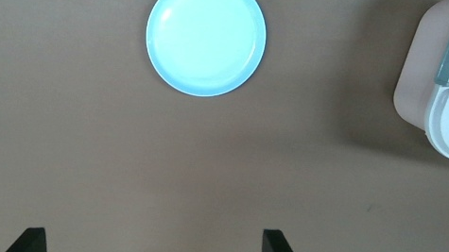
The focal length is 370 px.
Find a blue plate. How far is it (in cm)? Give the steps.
Location: (206, 29)
Endpoints: (146, 35), (265, 35)
Size in the image = 265 − 146 = 119 px
True size ≈ 18.5 cm
Distance from the camera = focal length × true size / size in the image = 370 × 18.5 / 119 = 57.5 cm
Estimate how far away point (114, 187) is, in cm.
65.1
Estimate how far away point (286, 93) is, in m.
0.601
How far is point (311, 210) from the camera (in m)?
0.641
